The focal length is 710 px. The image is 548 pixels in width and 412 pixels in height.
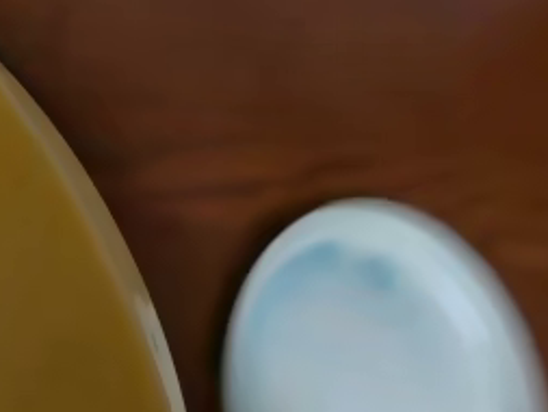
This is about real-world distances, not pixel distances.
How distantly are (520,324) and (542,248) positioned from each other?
0.064 meters

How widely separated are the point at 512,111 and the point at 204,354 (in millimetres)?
309

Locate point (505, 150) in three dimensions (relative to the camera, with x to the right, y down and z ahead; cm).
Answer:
(14.9, -3.5, 48.7)

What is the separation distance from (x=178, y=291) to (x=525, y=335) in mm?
226

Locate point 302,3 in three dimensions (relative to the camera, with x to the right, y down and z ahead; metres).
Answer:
(0.015, -0.118, 0.424)

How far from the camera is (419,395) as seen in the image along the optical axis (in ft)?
1.172

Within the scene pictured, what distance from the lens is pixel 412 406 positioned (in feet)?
1.158

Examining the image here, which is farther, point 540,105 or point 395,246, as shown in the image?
point 540,105

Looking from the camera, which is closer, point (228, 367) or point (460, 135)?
point (228, 367)

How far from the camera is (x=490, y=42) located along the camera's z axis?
0.525m

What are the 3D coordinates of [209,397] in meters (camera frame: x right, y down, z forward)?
(-0.028, 0.082, 0.296)

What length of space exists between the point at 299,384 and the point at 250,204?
8.9 cm

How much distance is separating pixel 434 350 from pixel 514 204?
0.463 feet

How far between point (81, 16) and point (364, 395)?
224 millimetres

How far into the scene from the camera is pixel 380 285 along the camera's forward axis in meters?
0.366

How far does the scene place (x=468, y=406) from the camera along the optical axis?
0.374 m

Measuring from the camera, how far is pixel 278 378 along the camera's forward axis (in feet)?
1.022

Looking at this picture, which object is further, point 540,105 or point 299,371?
point 540,105

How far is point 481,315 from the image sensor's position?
0.391 m

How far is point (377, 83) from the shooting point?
1.434 ft

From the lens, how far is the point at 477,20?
0.527 meters
